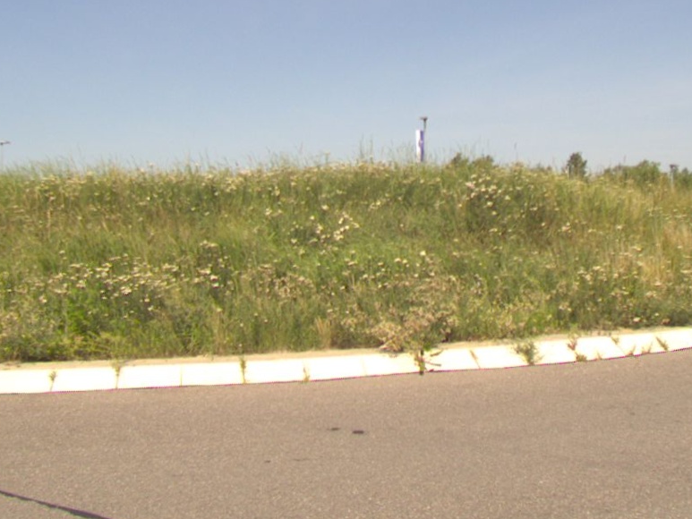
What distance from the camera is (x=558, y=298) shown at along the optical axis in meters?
9.35

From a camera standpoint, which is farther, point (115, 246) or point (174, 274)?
point (115, 246)

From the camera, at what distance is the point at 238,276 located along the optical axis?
9282 millimetres

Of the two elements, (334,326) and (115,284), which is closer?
(334,326)

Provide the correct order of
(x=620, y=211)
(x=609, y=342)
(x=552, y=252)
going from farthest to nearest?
(x=620, y=211)
(x=552, y=252)
(x=609, y=342)

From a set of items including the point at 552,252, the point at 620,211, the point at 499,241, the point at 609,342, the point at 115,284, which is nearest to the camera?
the point at 609,342

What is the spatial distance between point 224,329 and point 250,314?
43 cm

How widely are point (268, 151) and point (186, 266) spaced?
7602mm

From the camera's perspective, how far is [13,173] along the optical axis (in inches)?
629

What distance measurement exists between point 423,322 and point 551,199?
4813mm

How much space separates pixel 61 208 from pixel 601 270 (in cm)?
823

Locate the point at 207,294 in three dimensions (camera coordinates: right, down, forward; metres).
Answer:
(-1.43, 0.35, 9.30)

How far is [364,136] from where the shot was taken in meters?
15.4

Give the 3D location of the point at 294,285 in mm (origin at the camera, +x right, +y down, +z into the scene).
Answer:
(-523, 260, 9222)

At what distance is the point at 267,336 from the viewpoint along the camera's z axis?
27.0 ft

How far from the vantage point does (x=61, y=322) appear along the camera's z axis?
8022 mm

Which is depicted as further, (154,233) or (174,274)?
(154,233)

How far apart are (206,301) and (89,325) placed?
1.06 meters

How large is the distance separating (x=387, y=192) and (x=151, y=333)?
5984 millimetres

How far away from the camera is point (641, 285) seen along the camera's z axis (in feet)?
29.9

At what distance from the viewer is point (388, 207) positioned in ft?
39.6

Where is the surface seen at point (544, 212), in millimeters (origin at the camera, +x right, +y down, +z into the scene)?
(2657, -613, 11936)

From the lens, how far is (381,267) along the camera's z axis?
9.43 metres
